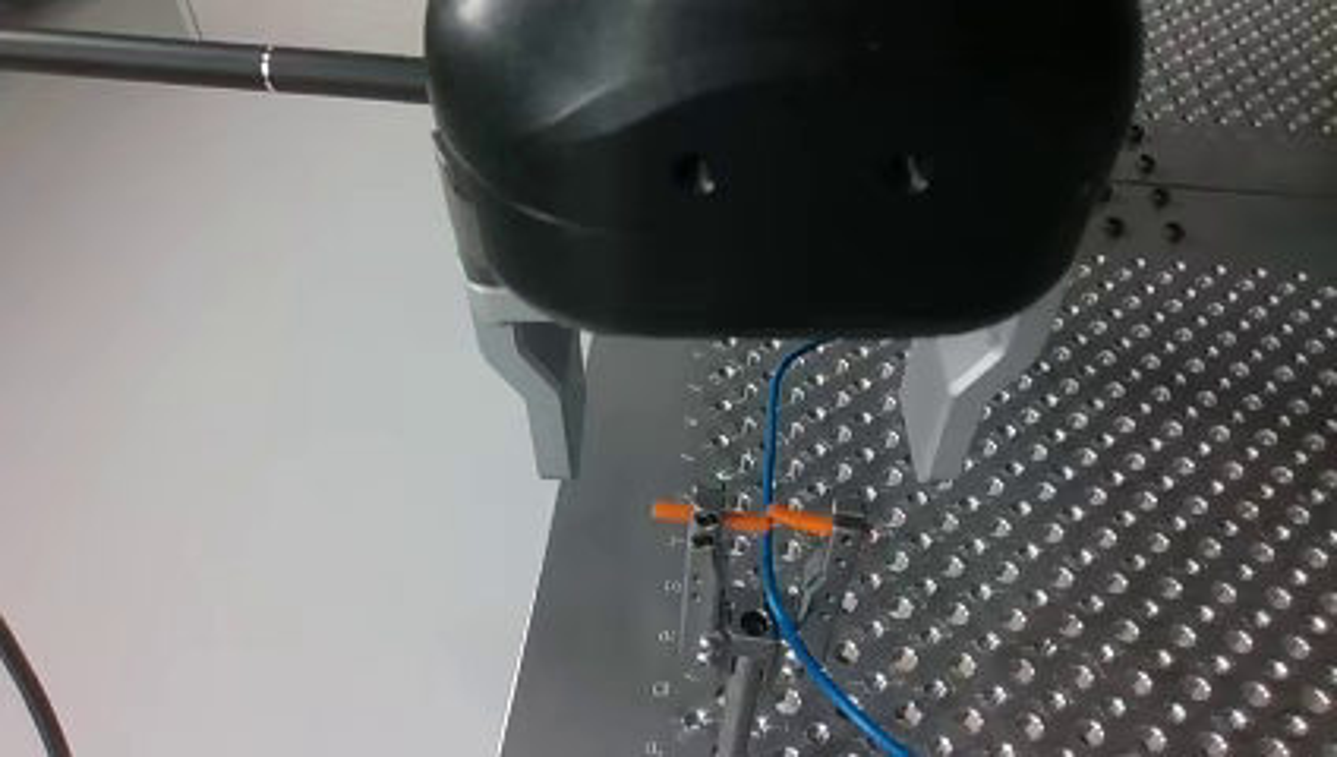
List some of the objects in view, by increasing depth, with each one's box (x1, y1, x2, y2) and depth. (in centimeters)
orange plastic strip: [653, 502, 832, 536], 17.8 cm
gray metal bracket: [678, 489, 725, 666], 18.6 cm

